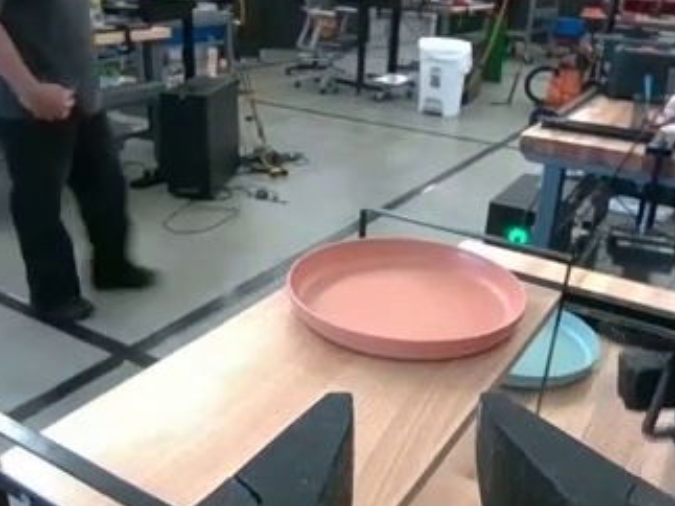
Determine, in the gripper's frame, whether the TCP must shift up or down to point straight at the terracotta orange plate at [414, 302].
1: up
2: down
2

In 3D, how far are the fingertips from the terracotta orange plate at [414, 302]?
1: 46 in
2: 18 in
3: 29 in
2

